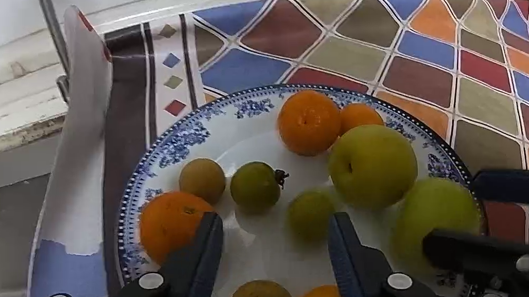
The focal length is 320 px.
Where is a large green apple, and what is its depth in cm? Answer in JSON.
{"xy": [437, 224], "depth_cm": 13.0}
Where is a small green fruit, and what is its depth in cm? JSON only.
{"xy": [311, 214], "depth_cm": 16.3}
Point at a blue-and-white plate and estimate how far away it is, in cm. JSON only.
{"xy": [174, 144], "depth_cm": 21.3}
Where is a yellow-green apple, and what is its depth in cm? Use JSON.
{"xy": [374, 165], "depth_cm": 15.9}
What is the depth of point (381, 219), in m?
0.180
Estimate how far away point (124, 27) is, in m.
0.279
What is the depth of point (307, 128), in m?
0.198
